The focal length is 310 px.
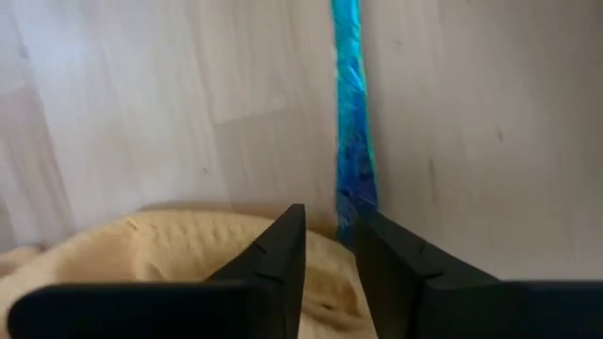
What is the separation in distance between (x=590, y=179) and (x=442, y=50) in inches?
2.60

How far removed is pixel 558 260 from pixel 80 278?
19.6 cm

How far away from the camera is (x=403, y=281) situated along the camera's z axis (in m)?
0.066

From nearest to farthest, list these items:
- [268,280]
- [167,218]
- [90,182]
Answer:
[268,280]
[167,218]
[90,182]

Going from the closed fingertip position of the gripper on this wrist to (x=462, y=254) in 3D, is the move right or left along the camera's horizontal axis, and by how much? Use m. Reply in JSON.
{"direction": "right", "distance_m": 0.051}

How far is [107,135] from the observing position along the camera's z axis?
0.150m

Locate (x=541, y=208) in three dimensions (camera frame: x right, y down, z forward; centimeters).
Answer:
(8.5, 1.4, 10.6)

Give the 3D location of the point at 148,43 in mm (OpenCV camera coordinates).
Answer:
(-70, -57, 137)

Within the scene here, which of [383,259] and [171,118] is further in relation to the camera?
[171,118]

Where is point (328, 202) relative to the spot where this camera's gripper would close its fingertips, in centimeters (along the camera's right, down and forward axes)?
(0.0, -0.5, 1.6)

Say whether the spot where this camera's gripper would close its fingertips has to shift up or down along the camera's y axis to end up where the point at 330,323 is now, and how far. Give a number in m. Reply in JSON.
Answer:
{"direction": "down", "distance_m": 0.037}

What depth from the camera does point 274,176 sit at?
0.426 ft

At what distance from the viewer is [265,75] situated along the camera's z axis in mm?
125

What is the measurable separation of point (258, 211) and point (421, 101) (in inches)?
3.14

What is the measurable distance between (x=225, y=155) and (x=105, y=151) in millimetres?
68

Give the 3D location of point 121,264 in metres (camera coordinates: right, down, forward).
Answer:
(-0.085, 0.044, 0.141)

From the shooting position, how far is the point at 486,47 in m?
0.103

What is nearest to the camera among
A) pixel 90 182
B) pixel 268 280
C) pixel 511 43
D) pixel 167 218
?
pixel 268 280

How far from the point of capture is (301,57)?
120mm

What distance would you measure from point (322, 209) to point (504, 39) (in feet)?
0.292

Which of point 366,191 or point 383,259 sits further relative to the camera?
point 366,191

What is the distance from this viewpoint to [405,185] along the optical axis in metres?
0.117

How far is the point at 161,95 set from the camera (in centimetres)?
13.9

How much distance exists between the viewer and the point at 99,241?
140mm

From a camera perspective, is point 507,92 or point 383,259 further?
point 507,92

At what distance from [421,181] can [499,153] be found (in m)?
0.028

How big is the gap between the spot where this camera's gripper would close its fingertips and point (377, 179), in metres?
0.026
